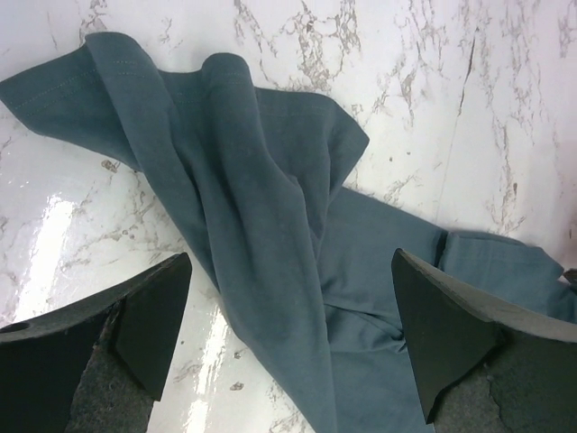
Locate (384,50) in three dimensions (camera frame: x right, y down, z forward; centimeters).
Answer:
(8.4, -15.5, 32.3)

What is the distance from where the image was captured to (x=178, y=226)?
0.23 meters

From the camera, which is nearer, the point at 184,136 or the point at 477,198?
the point at 184,136

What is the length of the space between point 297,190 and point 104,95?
136 millimetres

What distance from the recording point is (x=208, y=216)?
0.23 metres

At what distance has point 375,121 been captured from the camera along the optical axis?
322mm

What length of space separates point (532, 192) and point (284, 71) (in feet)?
1.11

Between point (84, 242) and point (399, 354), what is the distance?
28.6cm

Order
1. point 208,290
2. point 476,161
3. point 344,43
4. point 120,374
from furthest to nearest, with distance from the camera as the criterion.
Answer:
1. point 476,161
2. point 344,43
3. point 208,290
4. point 120,374

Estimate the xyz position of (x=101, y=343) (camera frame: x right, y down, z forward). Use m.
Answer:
(-0.045, 0.029, 0.082)

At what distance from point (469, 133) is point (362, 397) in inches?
11.29

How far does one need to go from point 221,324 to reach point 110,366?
0.19m

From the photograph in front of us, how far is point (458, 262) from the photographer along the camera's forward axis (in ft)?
1.19

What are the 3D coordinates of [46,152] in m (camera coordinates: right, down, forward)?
(-0.155, -0.041, 0.219)

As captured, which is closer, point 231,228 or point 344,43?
point 231,228

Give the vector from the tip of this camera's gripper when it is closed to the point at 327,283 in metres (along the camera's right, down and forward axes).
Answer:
(0.030, 0.037, 0.147)

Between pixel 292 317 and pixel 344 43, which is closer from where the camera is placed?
pixel 292 317

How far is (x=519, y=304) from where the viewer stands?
16.14 inches

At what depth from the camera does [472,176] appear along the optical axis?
1.239 feet

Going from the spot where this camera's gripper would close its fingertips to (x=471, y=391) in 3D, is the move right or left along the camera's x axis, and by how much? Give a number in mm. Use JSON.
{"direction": "right", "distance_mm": 44}

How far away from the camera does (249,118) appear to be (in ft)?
0.76

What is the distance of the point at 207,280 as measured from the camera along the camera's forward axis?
0.867ft

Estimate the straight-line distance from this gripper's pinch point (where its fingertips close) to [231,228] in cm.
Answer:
9.9

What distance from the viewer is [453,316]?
0.09m

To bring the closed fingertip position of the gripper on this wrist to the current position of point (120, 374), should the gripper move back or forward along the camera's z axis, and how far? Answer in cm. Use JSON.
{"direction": "back", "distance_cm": 5.9}

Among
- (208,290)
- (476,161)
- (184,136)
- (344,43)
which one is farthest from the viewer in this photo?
(476,161)

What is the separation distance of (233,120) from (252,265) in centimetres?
9.7
